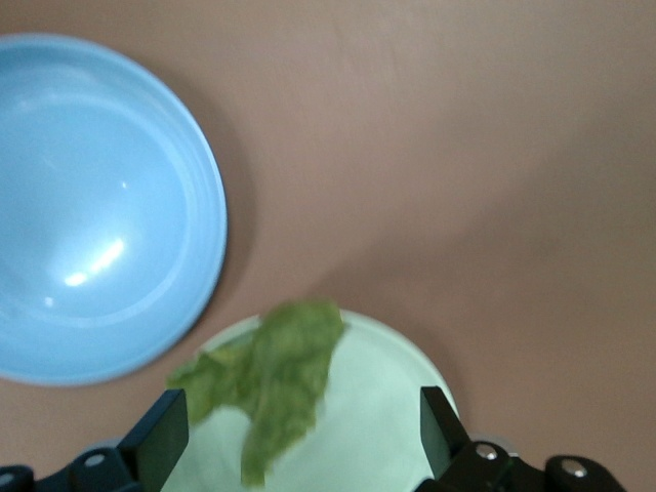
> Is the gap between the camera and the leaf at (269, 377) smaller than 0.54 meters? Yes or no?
yes
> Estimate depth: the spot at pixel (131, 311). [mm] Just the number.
249
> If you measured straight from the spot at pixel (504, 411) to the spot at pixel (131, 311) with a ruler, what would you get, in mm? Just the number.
261
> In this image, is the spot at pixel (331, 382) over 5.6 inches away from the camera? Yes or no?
yes
